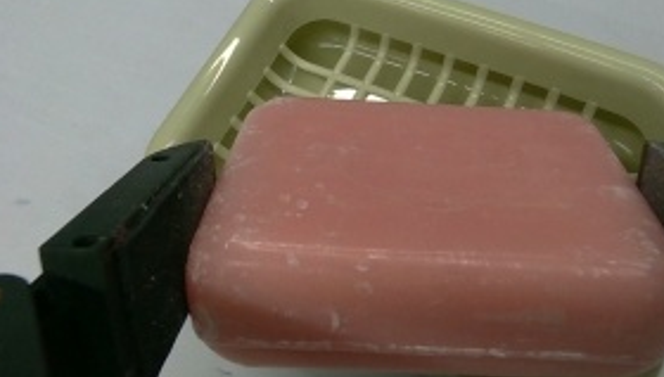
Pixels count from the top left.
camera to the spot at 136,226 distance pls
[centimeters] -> Approx. 7.2 centimeters.
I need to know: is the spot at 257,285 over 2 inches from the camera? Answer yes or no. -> Yes.
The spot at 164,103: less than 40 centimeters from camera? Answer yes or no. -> Yes.
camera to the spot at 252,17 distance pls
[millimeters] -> Approx. 141 millimeters.
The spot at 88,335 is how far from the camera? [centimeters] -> Approx. 6.9 centimeters.
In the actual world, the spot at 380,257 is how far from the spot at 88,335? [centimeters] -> Approx. 3.8 centimeters.
